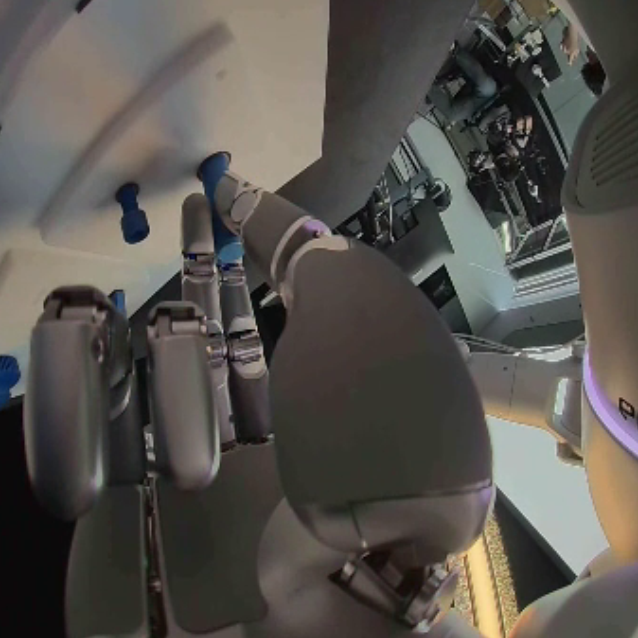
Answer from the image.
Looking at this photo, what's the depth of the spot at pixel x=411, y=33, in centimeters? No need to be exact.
Roughly 13 cm from the viewpoint.
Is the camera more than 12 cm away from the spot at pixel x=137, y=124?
no
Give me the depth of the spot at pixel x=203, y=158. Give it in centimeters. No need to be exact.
Looks like 11 cm.
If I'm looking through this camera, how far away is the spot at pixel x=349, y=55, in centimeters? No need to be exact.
Looks like 12 cm.
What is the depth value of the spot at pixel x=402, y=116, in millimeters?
I'd say 259 mm.
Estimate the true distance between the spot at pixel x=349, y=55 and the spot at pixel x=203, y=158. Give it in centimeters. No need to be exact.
The distance is about 10 cm.
